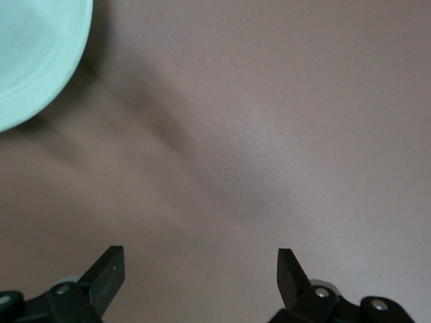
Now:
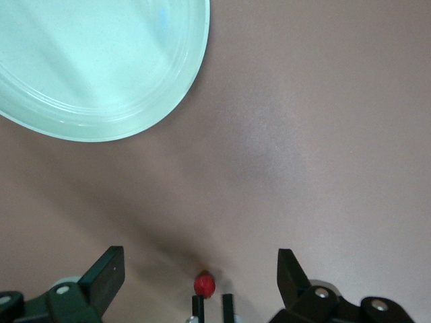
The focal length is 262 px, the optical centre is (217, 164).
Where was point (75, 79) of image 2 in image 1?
out of view
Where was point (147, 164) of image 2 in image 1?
[78, 165]
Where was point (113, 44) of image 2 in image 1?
out of view
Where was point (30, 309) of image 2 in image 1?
on the gripper
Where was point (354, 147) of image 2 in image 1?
[330, 87]
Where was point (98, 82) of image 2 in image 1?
out of view
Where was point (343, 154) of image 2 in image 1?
[320, 100]
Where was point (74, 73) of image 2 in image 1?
out of view
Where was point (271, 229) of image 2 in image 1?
[262, 219]
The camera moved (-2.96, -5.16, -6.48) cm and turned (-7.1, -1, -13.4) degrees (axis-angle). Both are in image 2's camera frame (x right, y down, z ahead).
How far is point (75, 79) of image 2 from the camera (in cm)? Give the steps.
Match in image 1: out of view, so can't triangulate
Depth by eye ≈ 21.8 cm
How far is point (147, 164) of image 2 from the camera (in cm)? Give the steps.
Match in image 1: (78, 165)
Lens distortion: small
With the camera's turn undone = (78, 165) rotated by (7.1, 1, 13.4) degrees = (89, 101)
Shift in y = 101 - 164 = -63 px
Pixels from centre = 101 - 164 = -63 px
Depth = (focal length × move down - pixels from centre × move ahead) / shift = (262 × (-5.16) - (-63) × (-6.48)) / (-63) = (-1351.92 - 408.24) / (-63) = -1760.16 / (-63) = 27.9 cm
